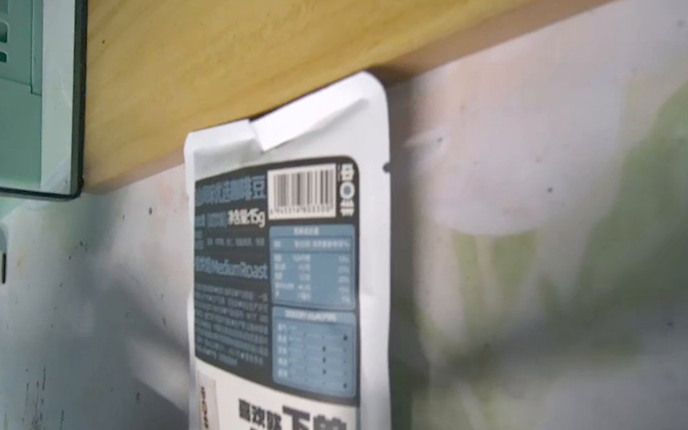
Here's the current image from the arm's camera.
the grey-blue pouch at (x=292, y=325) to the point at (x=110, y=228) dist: 7 inches.
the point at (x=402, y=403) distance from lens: 4 inches.
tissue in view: No.
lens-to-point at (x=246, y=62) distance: 6 inches.
